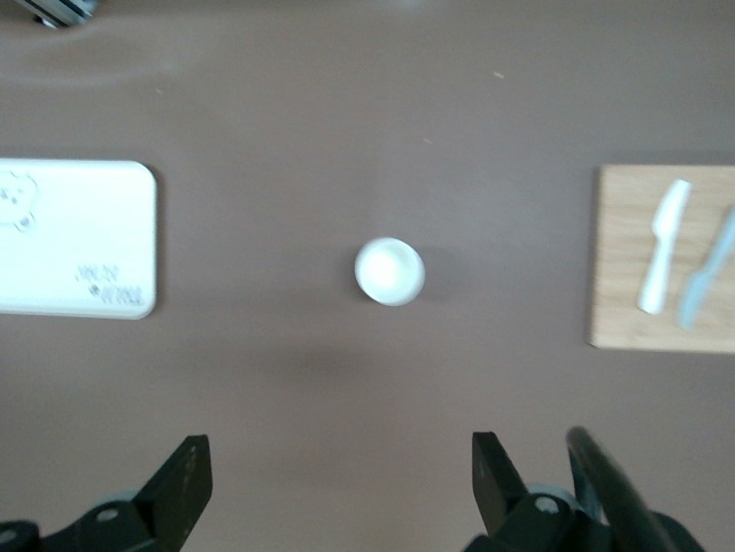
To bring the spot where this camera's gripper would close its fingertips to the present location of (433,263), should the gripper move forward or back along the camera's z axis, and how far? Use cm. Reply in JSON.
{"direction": "forward", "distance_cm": 44.1}

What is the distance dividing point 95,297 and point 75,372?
11.9 centimetres

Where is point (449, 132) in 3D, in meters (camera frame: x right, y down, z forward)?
(0.106, -0.193, 0.592)

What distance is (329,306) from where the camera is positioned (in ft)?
2.030

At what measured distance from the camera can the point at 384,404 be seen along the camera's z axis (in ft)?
2.035

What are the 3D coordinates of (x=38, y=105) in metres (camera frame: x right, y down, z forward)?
(-0.477, -0.248, 0.633)

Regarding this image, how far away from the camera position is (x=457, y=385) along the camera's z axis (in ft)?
2.005

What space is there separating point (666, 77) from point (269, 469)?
754 millimetres

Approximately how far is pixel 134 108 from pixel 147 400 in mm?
419

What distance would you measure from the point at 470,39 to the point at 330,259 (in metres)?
0.346

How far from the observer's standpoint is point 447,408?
0.614 meters

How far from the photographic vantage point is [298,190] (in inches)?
24.12

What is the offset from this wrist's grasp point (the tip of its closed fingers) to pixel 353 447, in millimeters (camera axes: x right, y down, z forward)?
(-13, 180, 463)

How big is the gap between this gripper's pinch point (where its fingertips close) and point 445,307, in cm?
45.8

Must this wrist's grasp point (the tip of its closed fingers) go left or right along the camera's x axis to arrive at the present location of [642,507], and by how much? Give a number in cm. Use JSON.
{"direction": "right", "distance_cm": 7.3}

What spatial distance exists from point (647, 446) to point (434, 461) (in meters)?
0.287

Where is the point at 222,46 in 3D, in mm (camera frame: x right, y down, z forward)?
(-204, -319, 608)

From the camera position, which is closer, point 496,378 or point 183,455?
point 183,455

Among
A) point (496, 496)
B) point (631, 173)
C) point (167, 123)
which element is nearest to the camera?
point (496, 496)

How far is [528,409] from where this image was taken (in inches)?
23.83

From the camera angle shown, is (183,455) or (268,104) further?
(268,104)

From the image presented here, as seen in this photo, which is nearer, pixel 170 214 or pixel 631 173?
pixel 631 173

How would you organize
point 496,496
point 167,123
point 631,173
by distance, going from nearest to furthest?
point 496,496 < point 631,173 < point 167,123

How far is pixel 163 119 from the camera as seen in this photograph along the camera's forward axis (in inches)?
24.42

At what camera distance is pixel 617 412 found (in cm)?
59.6

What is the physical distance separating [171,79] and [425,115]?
35.7cm

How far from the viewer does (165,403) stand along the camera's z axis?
0.645 metres
